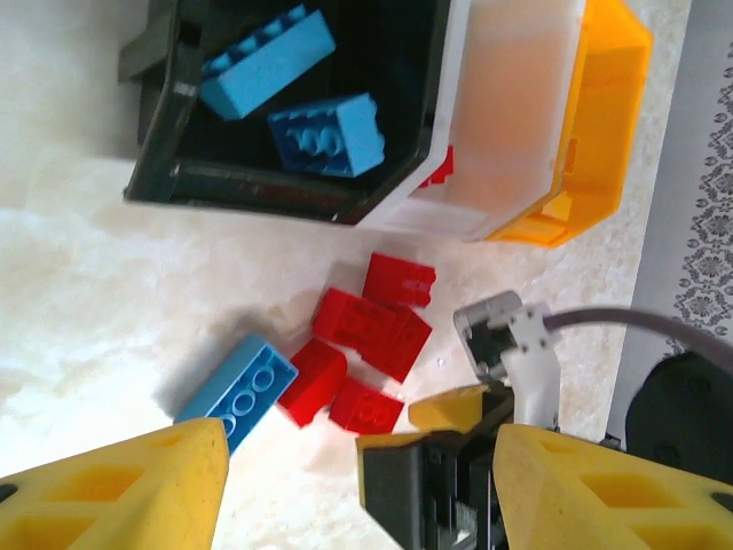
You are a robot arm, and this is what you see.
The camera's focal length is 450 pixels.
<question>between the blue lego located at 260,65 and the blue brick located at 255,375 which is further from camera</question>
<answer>Farther: the blue brick</answer>
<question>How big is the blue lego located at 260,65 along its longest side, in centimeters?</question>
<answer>Approximately 6.9 cm.</answer>
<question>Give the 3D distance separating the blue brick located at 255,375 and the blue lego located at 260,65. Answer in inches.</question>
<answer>It comes to 6.1 in.</answer>
